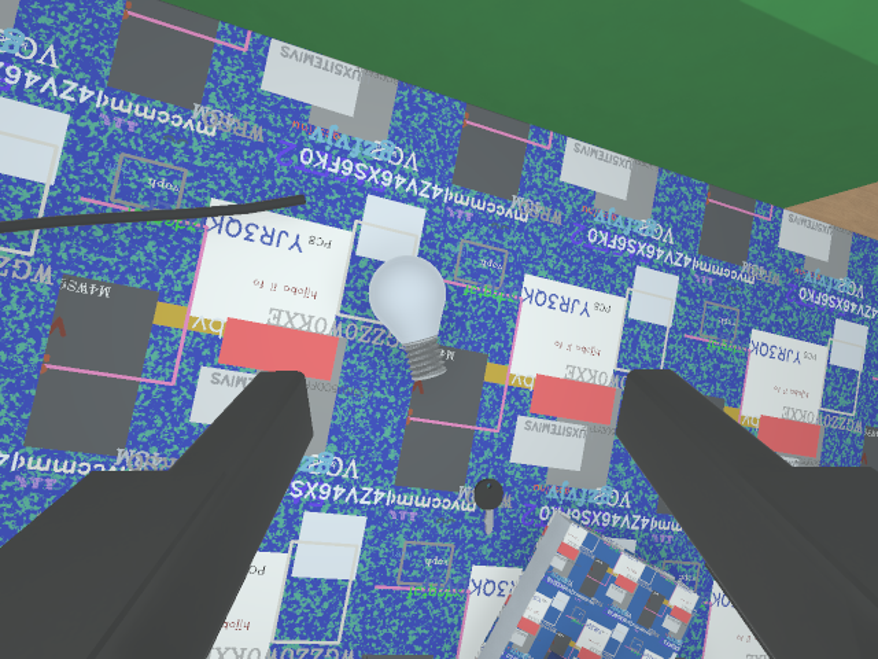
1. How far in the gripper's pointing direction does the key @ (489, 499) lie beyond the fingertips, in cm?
The forward distance from the fingertips along the gripper's pointing direction to the key @ (489, 499) is 13.2 cm.
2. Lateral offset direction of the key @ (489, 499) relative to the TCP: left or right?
In the photo, the key @ (489, 499) is found to the right of the gripper.
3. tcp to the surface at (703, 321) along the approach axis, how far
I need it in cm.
Only counting the approach direction, the surface at (703, 321) is forward of the fingertip plane by 22.5 cm.
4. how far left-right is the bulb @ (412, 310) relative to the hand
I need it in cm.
The lateral move that lines the hand up with the bulb @ (412, 310) is 2.3 cm to the left.
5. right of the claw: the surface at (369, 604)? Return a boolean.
False
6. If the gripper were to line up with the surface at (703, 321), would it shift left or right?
Measured against the claw, the surface at (703, 321) lies right.
